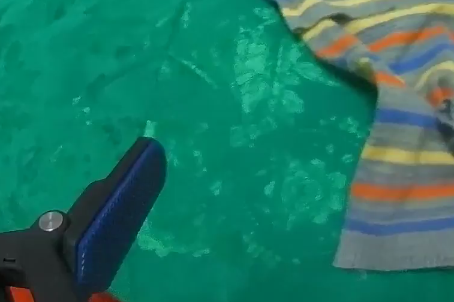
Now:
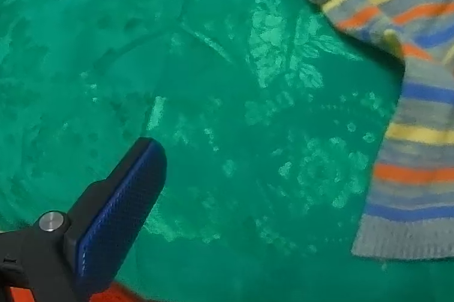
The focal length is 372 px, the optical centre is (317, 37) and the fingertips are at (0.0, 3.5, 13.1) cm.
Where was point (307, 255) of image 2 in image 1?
[291, 267]
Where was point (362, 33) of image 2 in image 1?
[340, 61]
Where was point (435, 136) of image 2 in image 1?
[408, 157]
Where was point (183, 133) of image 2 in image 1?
[174, 155]
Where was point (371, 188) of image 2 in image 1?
[349, 205]
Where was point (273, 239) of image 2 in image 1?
[259, 253]
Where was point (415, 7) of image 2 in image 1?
[390, 35]
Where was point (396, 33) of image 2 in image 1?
[371, 61]
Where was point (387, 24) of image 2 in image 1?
[363, 52]
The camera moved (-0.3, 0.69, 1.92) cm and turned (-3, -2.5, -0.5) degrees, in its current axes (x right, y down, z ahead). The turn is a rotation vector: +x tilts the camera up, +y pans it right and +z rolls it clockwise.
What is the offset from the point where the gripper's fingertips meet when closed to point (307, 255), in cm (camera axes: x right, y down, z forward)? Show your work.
Same point in image 1: (291, 267)
Lens distortion: too large to triangulate
Depth by eye ≈ 20.5 cm
Right of the camera ≈ -0.6 cm
Down from the camera ≈ 13.7 cm
From the fingertips = (right, down, depth) - fingertips = (-0.6, 13.7, 20.5) - (0.0, 3.5, 13.1) = (-0.6, 10.2, 7.4) cm
If I closed now, would that point be between the fingertips? no
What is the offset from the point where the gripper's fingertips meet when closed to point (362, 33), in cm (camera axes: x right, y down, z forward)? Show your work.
Same point in image 1: (340, 61)
Lens distortion: small
With the camera's turn undone = (340, 61) rotated by (3, 2.5, 0.5) degrees = (356, 42)
Shift in y = 42 - 33 = 9 px, too small to triangulate
Depth by eye ≈ 29.4 cm
Right of the camera = (x - centre x) × depth / focal length = (362 - 317) × 29.4 / 372 = 3.6 cm
Down from the camera = (y - centre y) × depth / focal length = (33 - 37) × 29.4 / 372 = -0.3 cm
From the fingertips = (right, down, depth) - fingertips = (3.6, -0.3, 29.4) - (0.0, 3.5, 13.1) = (3.6, -3.8, 16.3) cm
If I closed now, would that point be between the fingertips? no
